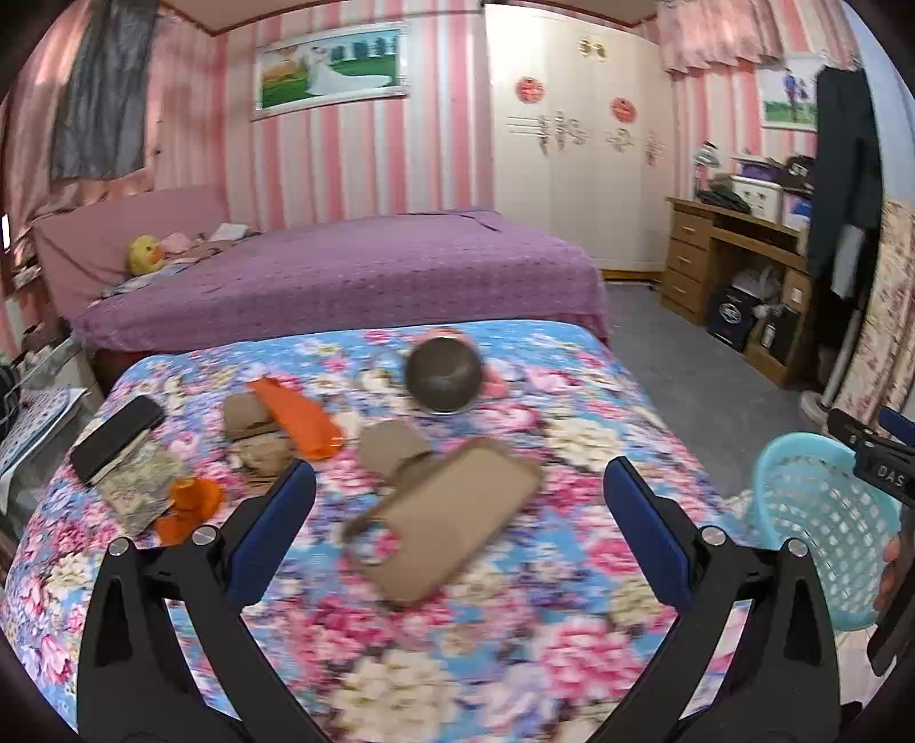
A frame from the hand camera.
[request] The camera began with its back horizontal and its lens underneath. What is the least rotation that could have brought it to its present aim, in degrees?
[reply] 57
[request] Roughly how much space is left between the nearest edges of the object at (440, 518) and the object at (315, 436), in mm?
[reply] 66
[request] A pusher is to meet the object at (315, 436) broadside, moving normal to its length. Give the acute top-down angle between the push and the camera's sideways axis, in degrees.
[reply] 48
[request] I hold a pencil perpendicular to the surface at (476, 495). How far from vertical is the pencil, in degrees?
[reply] 2
